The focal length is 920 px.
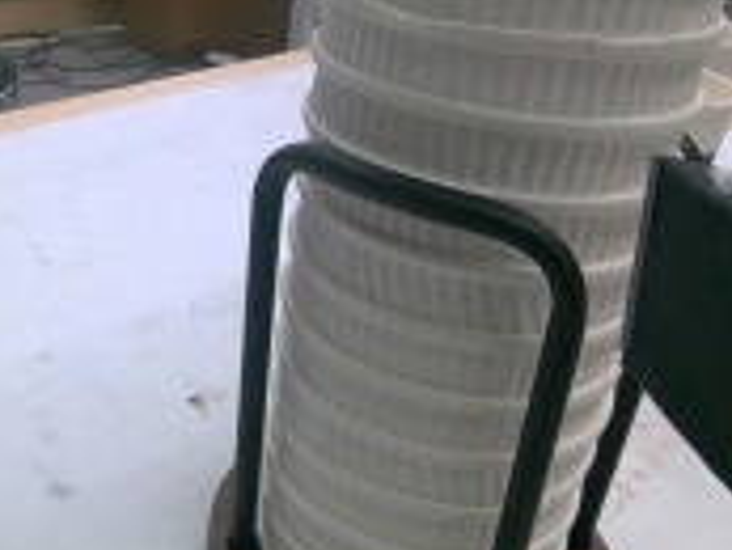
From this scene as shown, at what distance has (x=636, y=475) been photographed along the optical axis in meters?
0.313

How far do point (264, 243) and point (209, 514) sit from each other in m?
0.090

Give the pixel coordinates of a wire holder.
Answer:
[416, 391]

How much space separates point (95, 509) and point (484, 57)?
17.1 centimetres

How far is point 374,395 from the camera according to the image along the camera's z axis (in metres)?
0.192

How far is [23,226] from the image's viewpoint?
0.393 m

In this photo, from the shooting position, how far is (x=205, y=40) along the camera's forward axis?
8.886 feet

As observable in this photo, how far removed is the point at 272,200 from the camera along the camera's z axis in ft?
0.621

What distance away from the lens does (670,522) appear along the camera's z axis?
296 millimetres

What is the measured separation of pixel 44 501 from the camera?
0.253 m

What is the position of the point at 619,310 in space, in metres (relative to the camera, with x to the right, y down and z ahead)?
(0.048, 0.006, 0.190)

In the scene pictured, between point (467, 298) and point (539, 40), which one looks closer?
point (539, 40)

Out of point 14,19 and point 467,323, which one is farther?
point 14,19

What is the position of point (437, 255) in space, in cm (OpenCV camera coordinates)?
(1.3, -0.4, 17.4)

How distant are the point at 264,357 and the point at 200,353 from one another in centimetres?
12.4

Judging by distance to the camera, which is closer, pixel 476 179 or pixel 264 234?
pixel 476 179

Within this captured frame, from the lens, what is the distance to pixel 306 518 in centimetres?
21.5

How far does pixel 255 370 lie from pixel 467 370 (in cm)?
5.3
